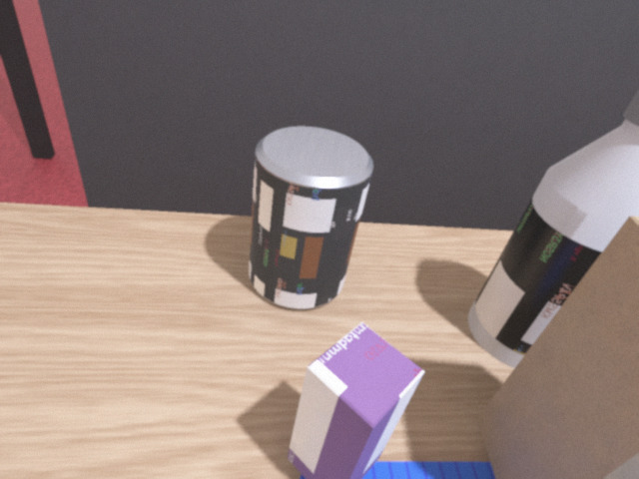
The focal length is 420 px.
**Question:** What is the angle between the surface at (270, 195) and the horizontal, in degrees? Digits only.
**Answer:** 90

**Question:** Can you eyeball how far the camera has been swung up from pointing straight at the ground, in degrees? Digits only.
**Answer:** 52

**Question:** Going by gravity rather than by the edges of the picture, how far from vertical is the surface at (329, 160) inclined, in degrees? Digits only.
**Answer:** 90

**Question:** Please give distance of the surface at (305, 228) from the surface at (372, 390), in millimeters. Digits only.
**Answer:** 114

